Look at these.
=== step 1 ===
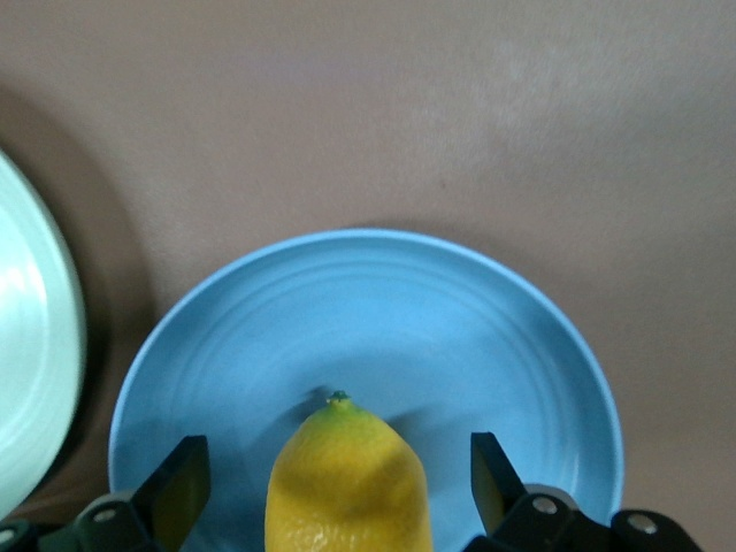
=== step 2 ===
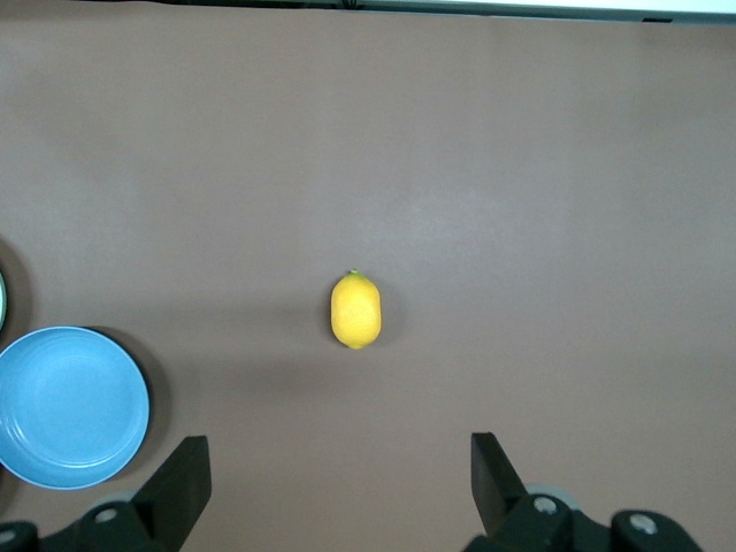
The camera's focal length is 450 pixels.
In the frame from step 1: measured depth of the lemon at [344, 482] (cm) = 14.1
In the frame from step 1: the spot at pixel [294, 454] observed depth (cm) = 15.3
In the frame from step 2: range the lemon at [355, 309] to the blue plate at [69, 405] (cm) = 37.5
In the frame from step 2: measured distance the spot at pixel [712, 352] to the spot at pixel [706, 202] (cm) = 19.2
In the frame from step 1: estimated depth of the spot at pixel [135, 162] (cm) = 17.6
